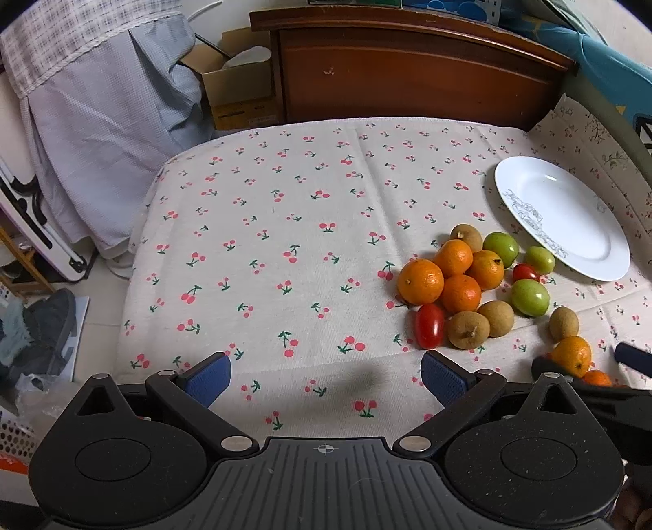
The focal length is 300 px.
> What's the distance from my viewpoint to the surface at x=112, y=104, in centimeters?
34.6 centimeters
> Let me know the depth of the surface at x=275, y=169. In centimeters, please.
31.3 centimeters
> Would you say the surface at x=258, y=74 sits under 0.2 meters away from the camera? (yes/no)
no
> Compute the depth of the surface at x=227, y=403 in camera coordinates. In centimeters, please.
17.5 centimeters
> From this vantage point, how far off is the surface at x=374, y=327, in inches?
8.2 inches
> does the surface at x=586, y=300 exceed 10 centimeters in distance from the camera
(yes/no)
yes
